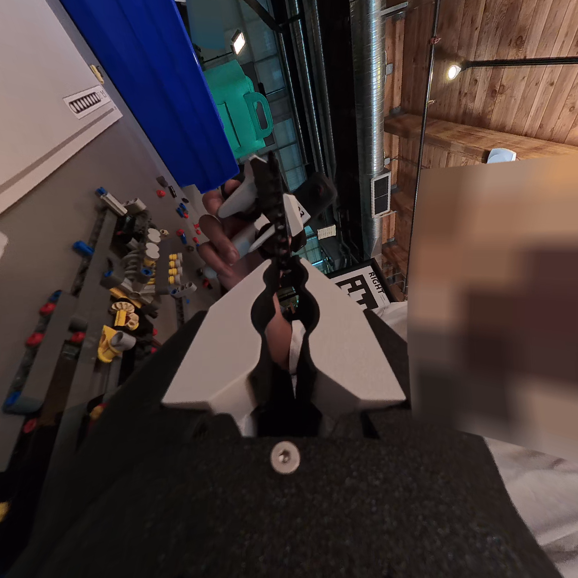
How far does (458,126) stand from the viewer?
2.888 metres

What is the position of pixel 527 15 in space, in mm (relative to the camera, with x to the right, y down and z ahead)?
(1954, -2237, 1986)

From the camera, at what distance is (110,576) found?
0.120 ft

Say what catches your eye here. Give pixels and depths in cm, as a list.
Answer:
- partly built model (134, 265): 16.2 cm
- blue bin (156, 94): 30.3 cm

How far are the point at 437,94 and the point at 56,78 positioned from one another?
422.5cm

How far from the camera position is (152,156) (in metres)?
0.330

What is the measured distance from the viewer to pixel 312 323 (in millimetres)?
102

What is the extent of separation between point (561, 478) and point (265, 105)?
1371mm

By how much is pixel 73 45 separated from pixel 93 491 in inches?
13.88

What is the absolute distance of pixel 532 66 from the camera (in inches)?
82.84

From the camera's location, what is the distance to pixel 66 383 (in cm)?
10.2

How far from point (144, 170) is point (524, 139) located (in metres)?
3.423

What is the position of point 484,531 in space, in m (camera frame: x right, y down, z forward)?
(0.033, 0.041, 0.041)

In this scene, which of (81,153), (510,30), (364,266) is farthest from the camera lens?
(510,30)

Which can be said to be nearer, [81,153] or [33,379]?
[33,379]

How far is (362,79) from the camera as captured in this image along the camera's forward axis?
309.1 cm

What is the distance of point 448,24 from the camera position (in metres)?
2.609

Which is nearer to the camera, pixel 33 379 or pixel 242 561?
pixel 242 561
